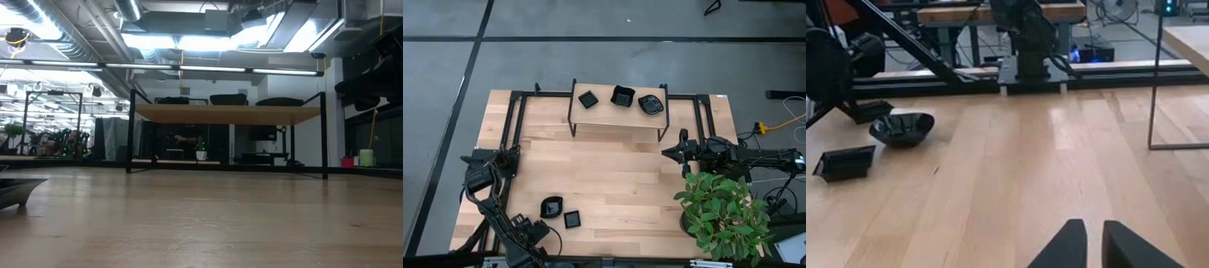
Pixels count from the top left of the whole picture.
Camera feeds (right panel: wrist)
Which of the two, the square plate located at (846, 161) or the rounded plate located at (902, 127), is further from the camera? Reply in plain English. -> The farther one is the rounded plate.
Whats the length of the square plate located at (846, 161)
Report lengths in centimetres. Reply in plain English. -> Estimated 6.8 cm.
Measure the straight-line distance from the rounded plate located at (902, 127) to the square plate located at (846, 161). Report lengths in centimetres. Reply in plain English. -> About 9.9 cm, straight-line.
